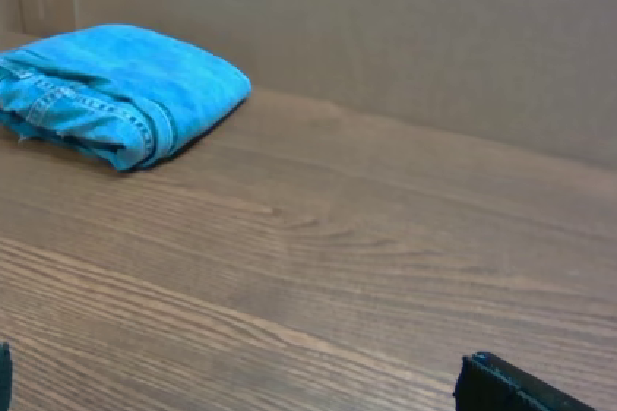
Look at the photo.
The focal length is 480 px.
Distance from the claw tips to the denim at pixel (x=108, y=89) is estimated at 38 cm.
